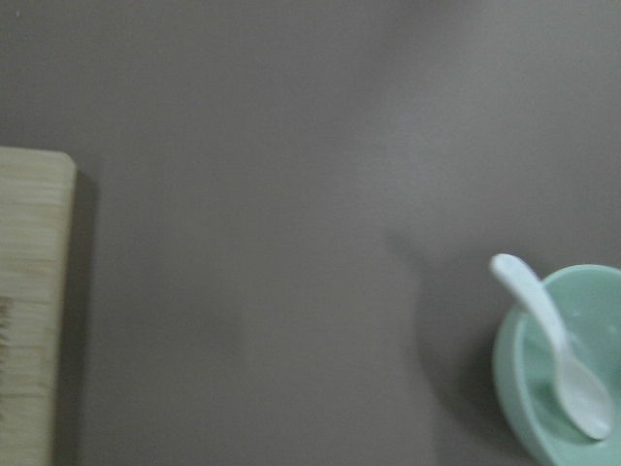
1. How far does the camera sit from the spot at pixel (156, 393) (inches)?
Maybe 9.6 inches.
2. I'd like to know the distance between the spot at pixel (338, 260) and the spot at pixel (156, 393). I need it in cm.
Around 13.2 centimeters, point to point.
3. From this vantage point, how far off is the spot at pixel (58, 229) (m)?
The depth is 0.248 meters.
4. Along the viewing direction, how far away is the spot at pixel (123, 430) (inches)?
Roughly 9.3 inches.
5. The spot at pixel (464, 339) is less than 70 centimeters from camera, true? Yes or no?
Yes
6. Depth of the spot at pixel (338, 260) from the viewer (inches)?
I'd estimate 11.5 inches.
